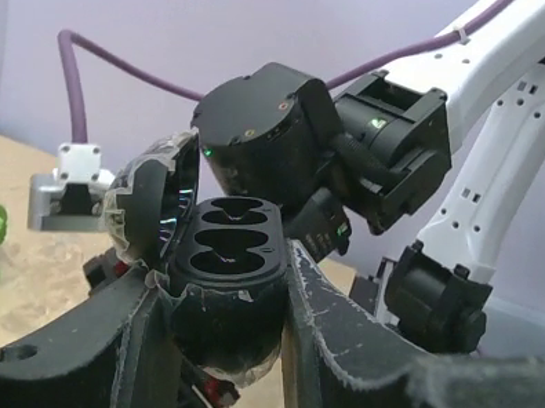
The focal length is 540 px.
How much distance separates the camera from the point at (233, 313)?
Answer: 10.3 centimeters
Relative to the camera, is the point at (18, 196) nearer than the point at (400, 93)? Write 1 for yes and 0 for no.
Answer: 0
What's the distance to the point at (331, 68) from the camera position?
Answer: 77.2 centimeters
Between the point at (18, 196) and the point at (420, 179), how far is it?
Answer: 59.9 centimeters
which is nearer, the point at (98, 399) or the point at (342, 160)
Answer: the point at (98, 399)
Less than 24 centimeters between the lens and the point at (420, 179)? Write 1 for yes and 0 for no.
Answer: 0
